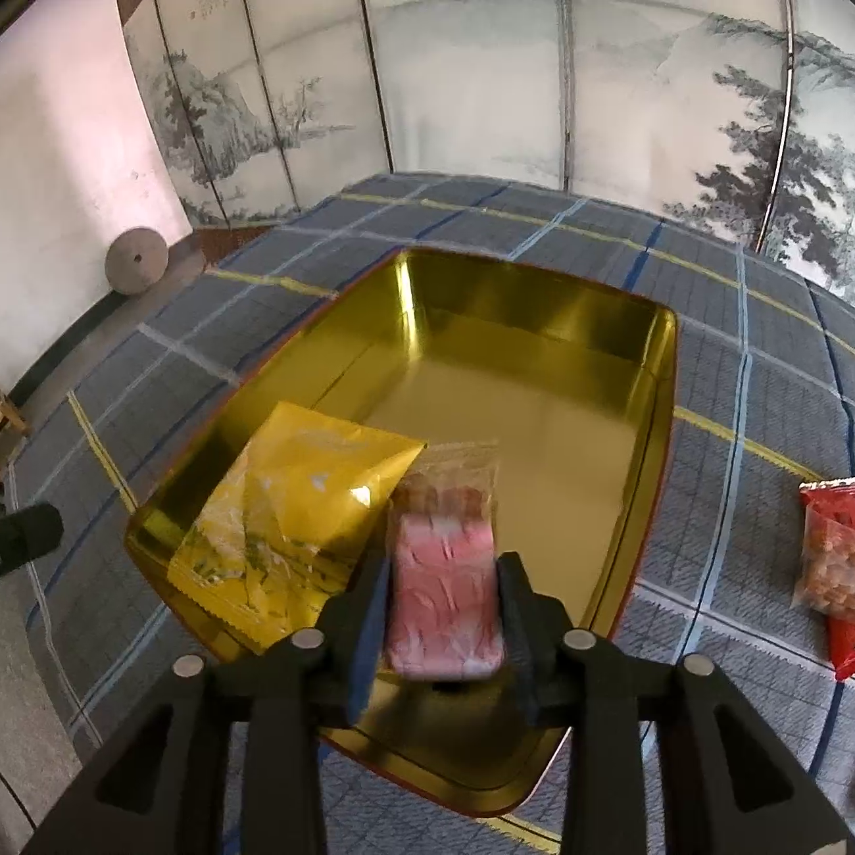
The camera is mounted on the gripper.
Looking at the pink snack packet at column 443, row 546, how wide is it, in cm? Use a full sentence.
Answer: Width-wise, the pink snack packet at column 443, row 546 comes in at 2.8 cm.
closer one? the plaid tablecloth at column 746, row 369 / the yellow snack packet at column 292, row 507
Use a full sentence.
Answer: When the plaid tablecloth at column 746, row 369 and the yellow snack packet at column 292, row 507 are compared by distance to the camera, the closer is the yellow snack packet.
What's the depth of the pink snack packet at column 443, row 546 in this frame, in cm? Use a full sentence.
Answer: In camera coordinates, the pink snack packet at column 443, row 546 has a depth of 11.2 cm.
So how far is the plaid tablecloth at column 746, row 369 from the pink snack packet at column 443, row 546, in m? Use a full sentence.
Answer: From the plaid tablecloth at column 746, row 369 to the pink snack packet at column 443, row 546 it is 0.254 m.
